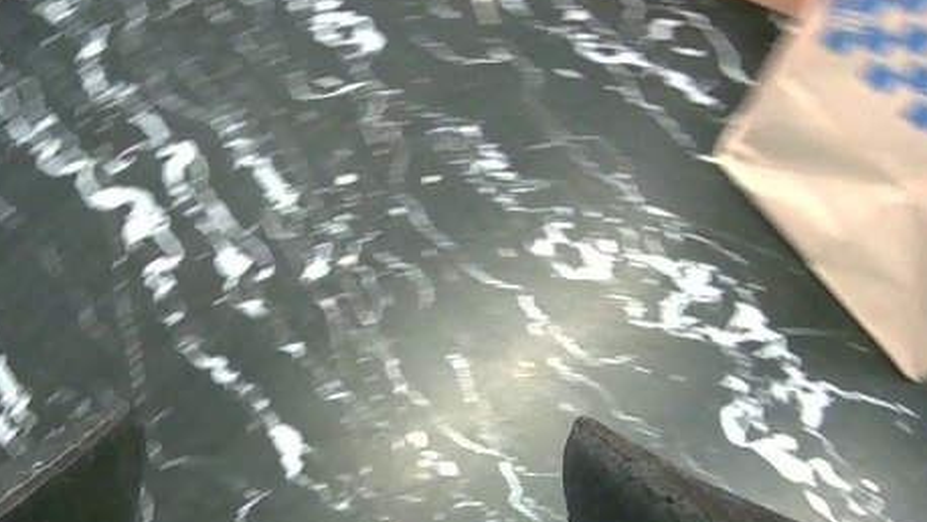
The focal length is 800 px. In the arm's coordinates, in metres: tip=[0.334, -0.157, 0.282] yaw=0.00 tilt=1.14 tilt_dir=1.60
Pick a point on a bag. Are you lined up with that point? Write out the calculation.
Bag: at (873, 144)
Spot straight below the gripper: (397, 507)
Offset right in the picture ≈ 0.212 m
Offset up in the picture ≈ 0.149 m
Picture right, in the arm's axes = (cos(yaw), sin(yaw)) = (cos(0.00), sin(0.00)) = (1.000, 0.000)
Picture up, in the arm's axes = (-sin(yaw), cos(yaw)) = (0.000, 1.000)
Move = offset right × picture right + offset up × picture up = 0.212 × (1.000, 0.000) + 0.149 × (0.000, 1.000) = (0.212, 0.149) m
Target = tip + move = (0.334, -0.157) + (0.212, 0.149) = (0.546, -0.008) m
Length of the move = √(0.212² + 0.149²) = 0.259 m
Lined up (within 0.02 m)? 0.259 ≥ 0.02, so no
